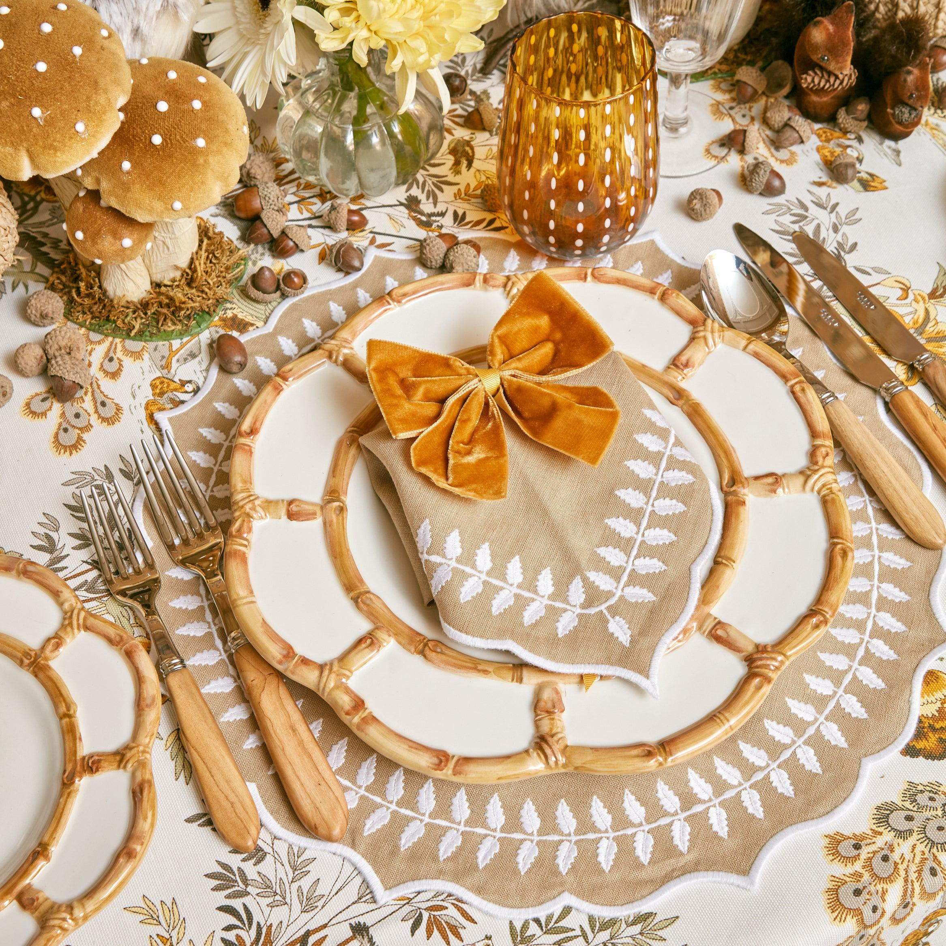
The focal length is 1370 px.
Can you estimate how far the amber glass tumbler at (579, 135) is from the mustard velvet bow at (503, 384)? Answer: Approx. 6.0 inches.
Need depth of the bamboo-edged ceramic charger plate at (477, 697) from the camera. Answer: Approx. 22.4 inches.
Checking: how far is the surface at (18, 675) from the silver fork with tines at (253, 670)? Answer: Approx. 3.9 inches.
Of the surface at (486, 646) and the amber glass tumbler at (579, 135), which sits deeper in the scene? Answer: The amber glass tumbler at (579, 135).
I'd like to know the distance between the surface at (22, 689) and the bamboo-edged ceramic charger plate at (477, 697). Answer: Approx. 7.6 inches.
